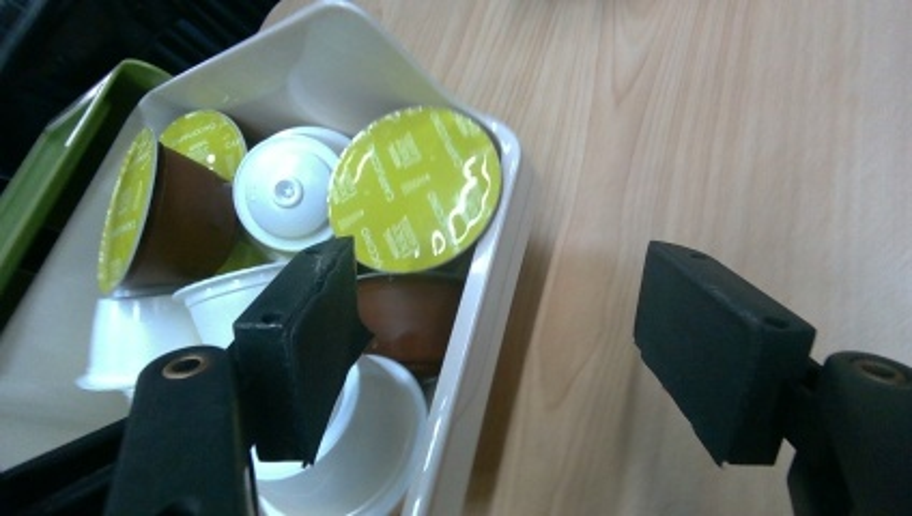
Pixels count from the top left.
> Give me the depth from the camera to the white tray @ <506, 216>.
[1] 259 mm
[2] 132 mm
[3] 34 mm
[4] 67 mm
2
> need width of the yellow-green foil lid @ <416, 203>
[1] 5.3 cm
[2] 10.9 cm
1
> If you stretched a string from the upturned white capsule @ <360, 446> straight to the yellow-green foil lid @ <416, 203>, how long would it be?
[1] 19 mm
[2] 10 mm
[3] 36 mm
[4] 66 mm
4
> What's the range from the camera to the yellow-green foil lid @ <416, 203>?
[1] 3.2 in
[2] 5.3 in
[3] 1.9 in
2
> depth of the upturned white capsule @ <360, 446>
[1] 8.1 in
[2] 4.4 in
2
